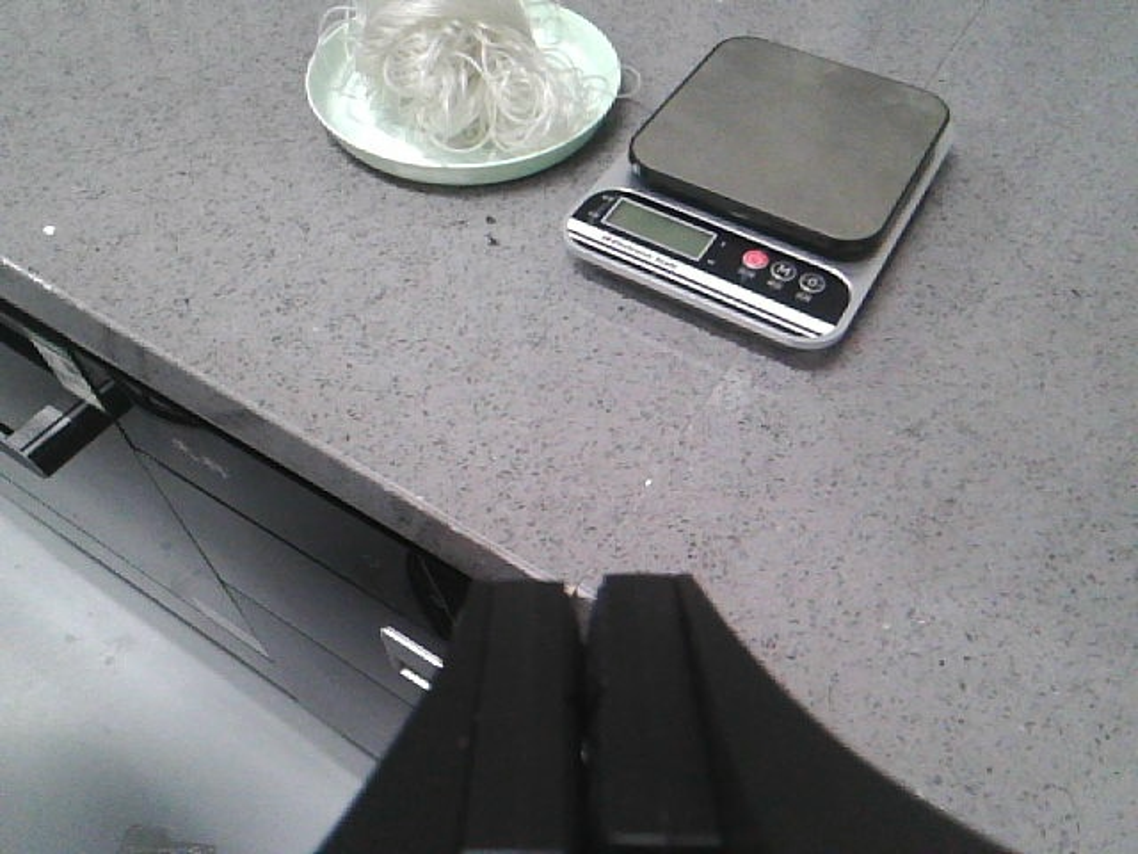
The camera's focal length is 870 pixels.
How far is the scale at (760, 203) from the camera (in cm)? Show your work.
Real size ≈ 14.1 cm
Edge pixels: (642, 126), (898, 238)
Size in pixels = sqrt((898 - 642)^2 + (238 - 126)^2) = 279 px
Distance from the camera = focal length * real size / size in pixels = 870 * 14.1 / 279 = 44.0 cm
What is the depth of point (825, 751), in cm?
7.6
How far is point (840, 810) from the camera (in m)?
0.068
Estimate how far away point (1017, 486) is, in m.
0.369
